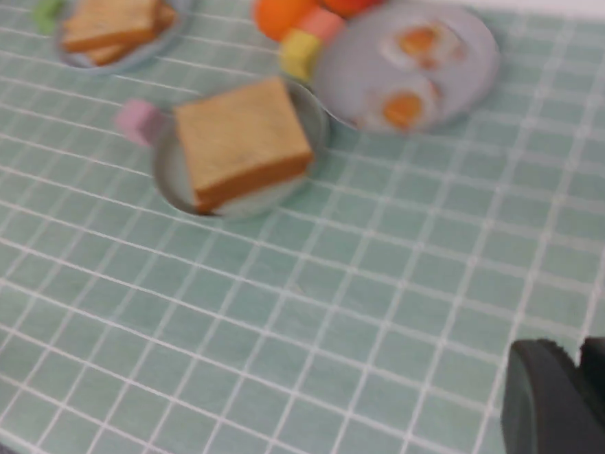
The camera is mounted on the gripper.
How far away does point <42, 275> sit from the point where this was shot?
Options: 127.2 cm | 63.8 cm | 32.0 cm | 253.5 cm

63.8 cm

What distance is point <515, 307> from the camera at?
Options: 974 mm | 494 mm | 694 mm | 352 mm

494 mm

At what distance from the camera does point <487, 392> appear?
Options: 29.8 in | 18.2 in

18.2 in

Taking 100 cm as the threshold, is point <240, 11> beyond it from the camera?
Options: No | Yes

No

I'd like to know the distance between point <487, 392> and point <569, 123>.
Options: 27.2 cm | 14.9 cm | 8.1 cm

27.2 cm

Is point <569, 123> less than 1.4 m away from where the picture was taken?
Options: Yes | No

Yes

